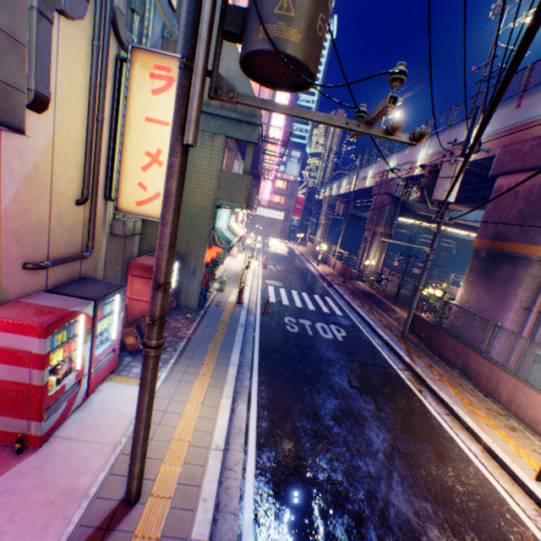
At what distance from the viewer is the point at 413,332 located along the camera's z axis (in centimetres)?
1318

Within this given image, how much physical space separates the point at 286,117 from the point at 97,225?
8392 centimetres

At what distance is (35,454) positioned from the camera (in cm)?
410

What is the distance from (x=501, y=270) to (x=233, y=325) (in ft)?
36.1

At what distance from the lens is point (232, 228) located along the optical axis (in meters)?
15.0

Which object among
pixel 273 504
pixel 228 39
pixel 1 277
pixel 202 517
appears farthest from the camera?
pixel 273 504

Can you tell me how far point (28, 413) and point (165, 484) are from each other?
7.56ft

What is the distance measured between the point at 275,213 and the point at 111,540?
54456 mm

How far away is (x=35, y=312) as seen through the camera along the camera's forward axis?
4.05 meters

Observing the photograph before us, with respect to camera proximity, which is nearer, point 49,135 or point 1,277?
point 1,277

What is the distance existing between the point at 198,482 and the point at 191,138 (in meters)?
4.85

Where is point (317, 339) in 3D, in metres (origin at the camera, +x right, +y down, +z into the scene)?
(1.89, 2.77, 10.89)

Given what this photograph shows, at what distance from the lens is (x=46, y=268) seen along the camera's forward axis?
4.54 m

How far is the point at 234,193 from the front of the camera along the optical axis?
9914mm

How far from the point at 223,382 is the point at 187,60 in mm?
6297

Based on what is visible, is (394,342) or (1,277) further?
(394,342)

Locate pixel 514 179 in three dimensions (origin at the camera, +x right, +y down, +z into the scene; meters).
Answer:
(10.10, -3.76, 11.20)

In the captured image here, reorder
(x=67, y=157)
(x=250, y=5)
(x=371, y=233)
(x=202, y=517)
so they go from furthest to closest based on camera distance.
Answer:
1. (x=371, y=233)
2. (x=67, y=157)
3. (x=202, y=517)
4. (x=250, y=5)

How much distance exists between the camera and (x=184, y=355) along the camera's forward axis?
7469 mm

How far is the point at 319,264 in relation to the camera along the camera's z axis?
30750mm

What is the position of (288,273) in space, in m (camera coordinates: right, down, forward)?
(1.53, 0.25, 22.83)

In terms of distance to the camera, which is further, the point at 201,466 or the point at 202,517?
the point at 201,466

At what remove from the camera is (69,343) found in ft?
15.2
